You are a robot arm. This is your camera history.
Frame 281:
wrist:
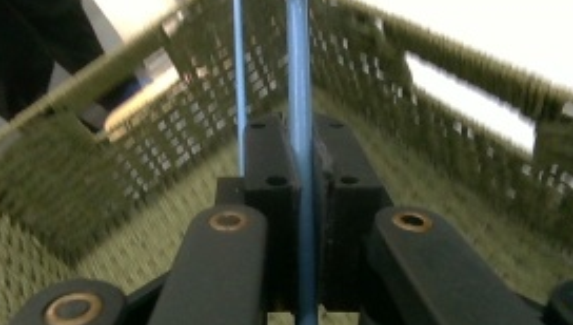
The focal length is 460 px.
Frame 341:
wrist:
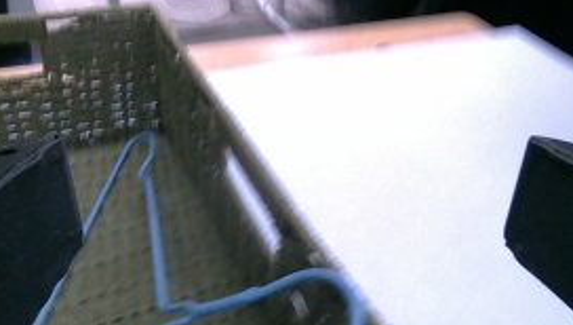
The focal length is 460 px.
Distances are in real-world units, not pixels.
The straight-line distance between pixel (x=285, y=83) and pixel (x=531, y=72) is 37.3 cm.
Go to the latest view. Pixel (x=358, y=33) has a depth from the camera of 70.9 cm.
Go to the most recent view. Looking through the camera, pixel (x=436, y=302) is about 33.3 cm away.
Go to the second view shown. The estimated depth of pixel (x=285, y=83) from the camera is 52.7 cm.
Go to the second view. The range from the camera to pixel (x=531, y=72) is 66.4 cm.
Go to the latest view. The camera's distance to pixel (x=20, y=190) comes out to 7.1 cm.
